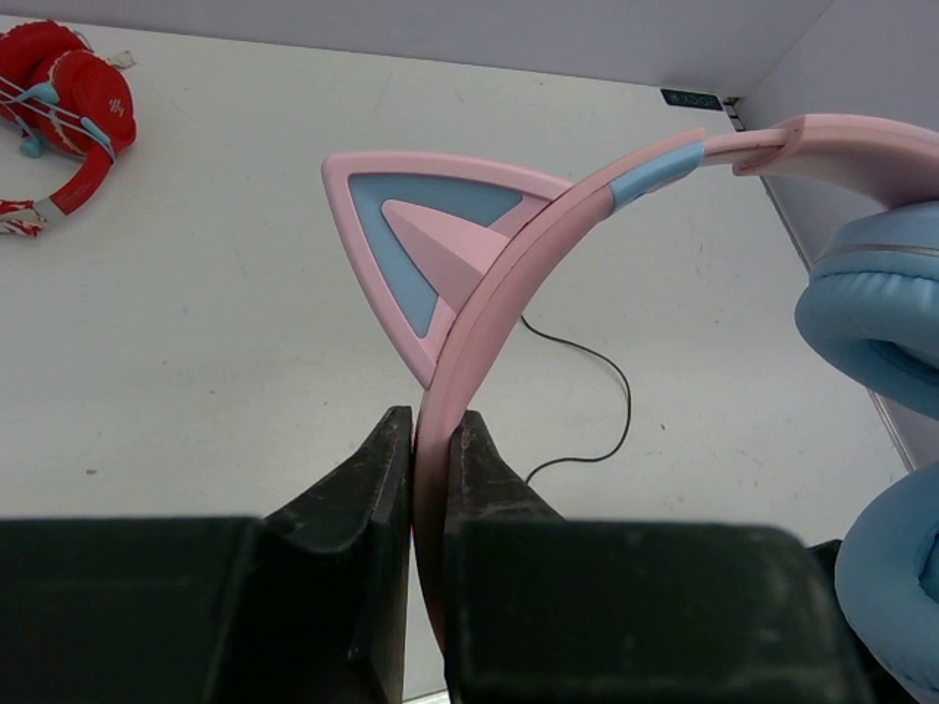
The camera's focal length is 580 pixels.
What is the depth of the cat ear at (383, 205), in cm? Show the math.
Physical size ≈ 4.0 cm
Opposite edges: (325, 164), (482, 275)
Apparent size = √((482 - 325)² + (275 - 164)²) = 192 px
Depth = focal length × physical size / apparent size = 580 × 4.0 / 192 = 12.1 cm
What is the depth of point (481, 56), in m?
0.755
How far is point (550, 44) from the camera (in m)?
0.762
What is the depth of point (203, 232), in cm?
54.7
